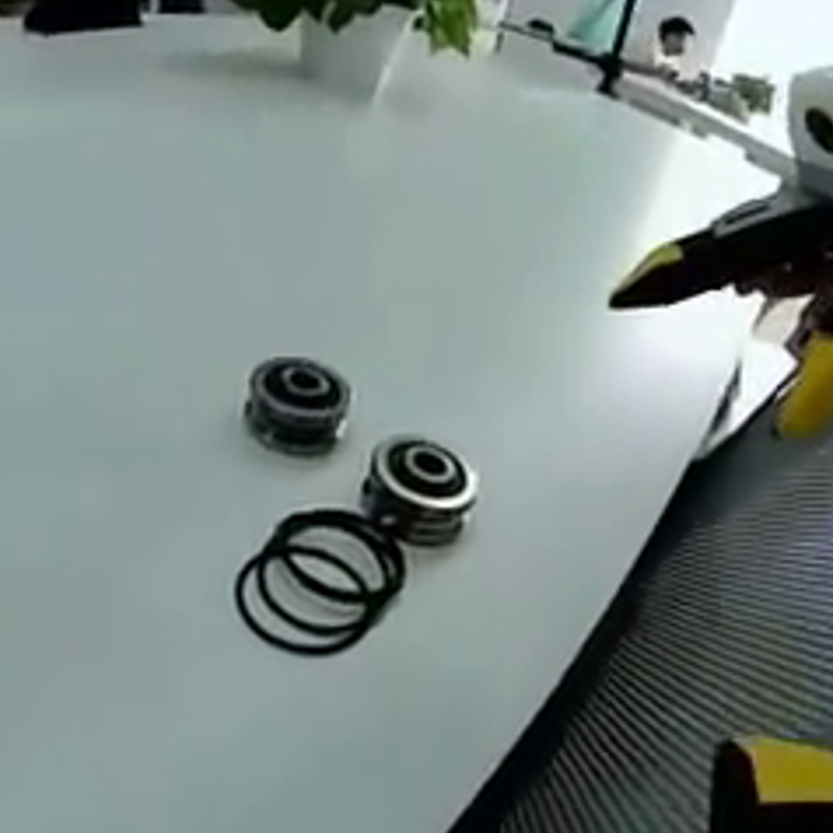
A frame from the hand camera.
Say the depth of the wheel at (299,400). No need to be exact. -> 11 in.
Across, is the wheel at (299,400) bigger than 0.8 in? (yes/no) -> Yes.
